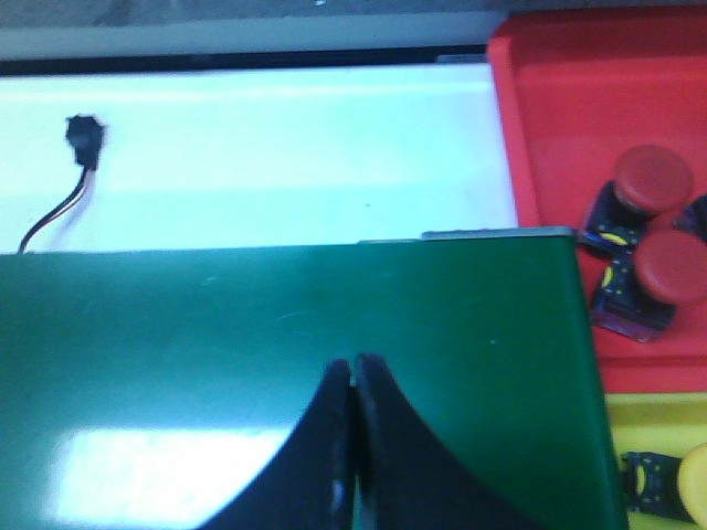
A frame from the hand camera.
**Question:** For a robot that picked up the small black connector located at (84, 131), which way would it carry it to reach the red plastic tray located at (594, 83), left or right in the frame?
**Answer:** Right.

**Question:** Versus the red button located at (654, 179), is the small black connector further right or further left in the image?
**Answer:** Left.

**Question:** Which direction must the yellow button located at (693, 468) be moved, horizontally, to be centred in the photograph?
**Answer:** Left.

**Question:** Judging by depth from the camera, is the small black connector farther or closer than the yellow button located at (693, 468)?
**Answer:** Farther.

